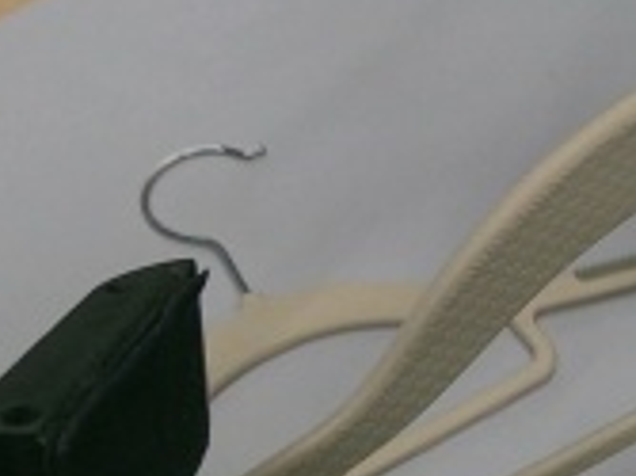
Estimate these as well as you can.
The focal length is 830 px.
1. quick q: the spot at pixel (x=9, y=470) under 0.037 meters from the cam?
No.
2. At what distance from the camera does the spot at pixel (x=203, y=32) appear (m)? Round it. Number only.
0.38
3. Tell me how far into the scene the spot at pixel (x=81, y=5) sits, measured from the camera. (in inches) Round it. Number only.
16
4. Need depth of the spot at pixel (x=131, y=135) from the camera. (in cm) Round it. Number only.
34
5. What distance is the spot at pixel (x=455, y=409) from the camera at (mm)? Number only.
251
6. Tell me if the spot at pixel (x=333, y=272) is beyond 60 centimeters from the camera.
No.
